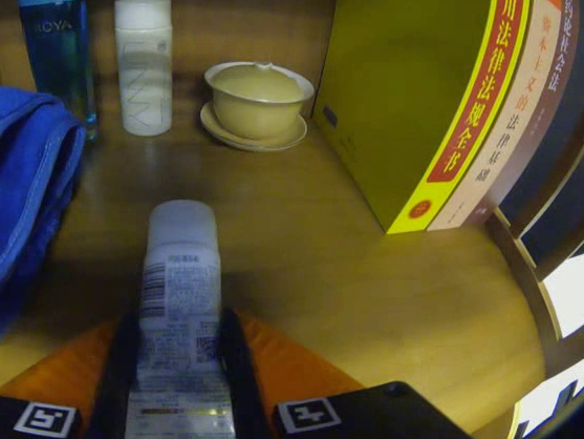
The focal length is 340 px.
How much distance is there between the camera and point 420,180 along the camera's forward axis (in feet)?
0.693

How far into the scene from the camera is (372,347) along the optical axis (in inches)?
7.20

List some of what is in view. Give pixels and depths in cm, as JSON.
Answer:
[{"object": "white tube", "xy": [180, 297], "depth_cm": 13.8}, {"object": "desk", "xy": [338, 276], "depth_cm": 21.4}]

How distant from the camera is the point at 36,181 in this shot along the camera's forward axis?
0.437 feet

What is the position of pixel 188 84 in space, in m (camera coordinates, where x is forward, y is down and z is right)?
(0.291, -0.146, -0.092)

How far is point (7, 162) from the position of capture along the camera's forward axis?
0.126 m

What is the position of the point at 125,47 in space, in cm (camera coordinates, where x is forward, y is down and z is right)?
(20.7, -15.0, -11.8)

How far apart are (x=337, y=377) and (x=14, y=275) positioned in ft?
0.500

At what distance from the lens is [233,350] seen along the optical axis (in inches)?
4.62

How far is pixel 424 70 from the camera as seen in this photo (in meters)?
0.186

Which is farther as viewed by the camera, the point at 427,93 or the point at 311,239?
the point at 311,239

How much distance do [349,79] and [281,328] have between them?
226mm

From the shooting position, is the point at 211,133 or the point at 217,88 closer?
the point at 217,88

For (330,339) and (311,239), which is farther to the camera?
(311,239)

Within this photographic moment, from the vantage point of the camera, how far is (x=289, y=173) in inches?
10.98

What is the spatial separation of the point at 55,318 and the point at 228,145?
21.3 centimetres

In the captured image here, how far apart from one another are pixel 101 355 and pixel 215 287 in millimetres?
64

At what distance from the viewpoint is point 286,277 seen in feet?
0.672
